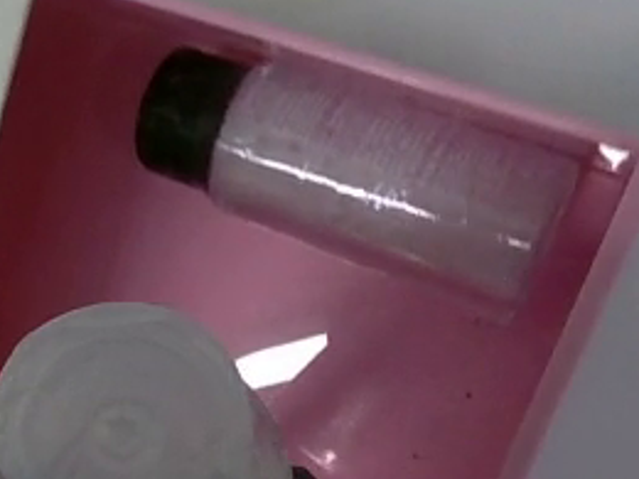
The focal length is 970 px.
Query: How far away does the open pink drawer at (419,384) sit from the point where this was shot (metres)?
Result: 0.312
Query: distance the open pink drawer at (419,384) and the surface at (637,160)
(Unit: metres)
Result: 0.173
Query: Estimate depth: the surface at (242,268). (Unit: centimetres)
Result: 32.7
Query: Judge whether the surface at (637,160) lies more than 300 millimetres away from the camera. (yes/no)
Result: no
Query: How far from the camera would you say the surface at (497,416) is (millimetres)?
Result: 303
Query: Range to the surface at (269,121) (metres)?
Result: 0.196
